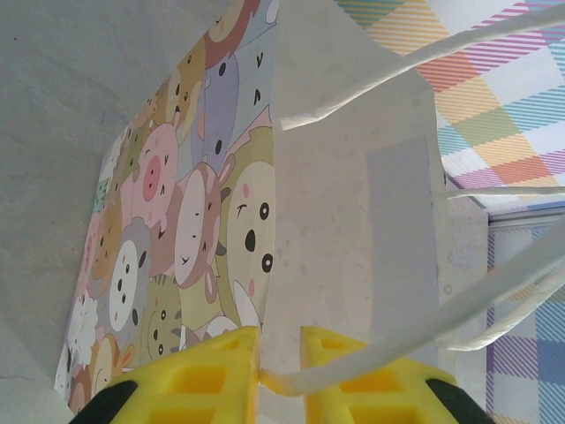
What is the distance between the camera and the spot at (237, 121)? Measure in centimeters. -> 12.5 centimetres
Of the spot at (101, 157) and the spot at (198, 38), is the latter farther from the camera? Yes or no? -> Yes
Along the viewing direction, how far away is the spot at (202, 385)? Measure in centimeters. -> 7.1 centimetres
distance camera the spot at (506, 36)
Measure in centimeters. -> 46.9 centimetres
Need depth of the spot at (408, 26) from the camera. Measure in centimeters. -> 48.7 centimetres
